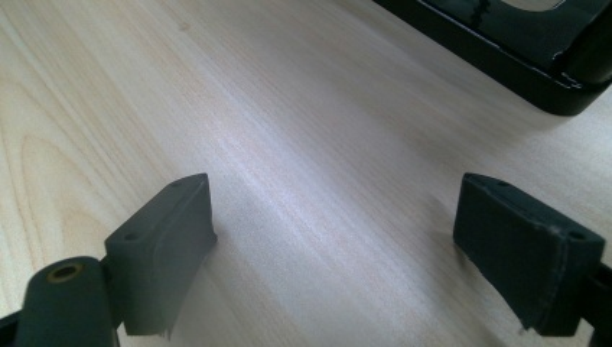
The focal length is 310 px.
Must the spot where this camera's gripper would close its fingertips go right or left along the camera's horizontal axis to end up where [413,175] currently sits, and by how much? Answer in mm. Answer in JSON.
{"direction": "right", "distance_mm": 30}

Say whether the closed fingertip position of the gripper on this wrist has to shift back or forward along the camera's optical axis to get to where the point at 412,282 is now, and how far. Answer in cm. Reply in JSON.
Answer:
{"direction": "back", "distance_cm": 1.7}

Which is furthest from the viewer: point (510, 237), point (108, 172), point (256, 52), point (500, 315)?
point (256, 52)

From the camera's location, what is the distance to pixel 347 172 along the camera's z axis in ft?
0.37

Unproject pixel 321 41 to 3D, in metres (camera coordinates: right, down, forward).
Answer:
(0.007, -0.062, 0.148)

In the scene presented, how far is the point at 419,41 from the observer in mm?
146

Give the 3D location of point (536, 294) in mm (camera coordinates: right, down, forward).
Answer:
(47, 25, 64)

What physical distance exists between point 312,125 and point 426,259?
64 mm

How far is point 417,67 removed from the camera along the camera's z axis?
138mm

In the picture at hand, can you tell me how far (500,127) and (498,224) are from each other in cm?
6.5

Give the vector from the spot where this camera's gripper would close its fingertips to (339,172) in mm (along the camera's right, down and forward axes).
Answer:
(4, -7, 1)

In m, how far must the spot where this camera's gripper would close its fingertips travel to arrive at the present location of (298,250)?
0.03

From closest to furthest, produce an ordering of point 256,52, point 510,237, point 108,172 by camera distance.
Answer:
point 510,237
point 108,172
point 256,52

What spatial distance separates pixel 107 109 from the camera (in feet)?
0.43

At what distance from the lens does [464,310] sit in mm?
91

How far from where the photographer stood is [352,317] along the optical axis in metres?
0.09

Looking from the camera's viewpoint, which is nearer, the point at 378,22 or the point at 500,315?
the point at 500,315

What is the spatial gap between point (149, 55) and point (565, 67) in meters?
0.17

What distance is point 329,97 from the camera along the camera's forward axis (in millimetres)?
131

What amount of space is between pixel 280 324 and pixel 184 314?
2.9 centimetres

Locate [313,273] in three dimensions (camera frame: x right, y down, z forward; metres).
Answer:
(0.003, 0.031, 0.097)

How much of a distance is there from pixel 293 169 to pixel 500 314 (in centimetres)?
7.8

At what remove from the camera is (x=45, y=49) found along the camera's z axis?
0.15m

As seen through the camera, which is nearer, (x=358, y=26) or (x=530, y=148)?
(x=530, y=148)

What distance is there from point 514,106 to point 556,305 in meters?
0.09

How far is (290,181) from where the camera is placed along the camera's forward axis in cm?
11.3

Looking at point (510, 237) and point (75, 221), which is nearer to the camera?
point (510, 237)
